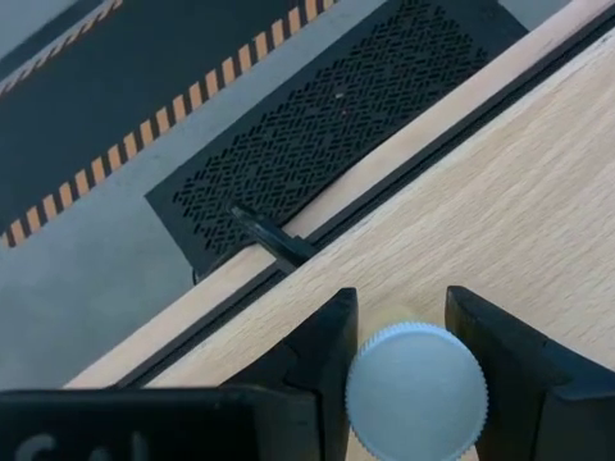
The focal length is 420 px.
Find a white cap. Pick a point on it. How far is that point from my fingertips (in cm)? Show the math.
Where the fingertips would meet: at (401, 307), depth ≈ 11.0 cm
White cap: at (417, 352), depth ≈ 7.4 cm
Ahead = object depth − fingertip depth = 7.4 − 11.0 = -3.6 cm
Right of the fingertips ≈ -0.1 cm
Down from the fingertips ≈ 0.2 cm
Straight-line distance = √(ahead² + right² + down²) = √((-3.6)² + (-0.1)² + 0.2²) = 3.6 cm
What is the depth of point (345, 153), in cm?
60.2
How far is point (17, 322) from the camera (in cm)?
125.0
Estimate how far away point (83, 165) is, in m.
1.281
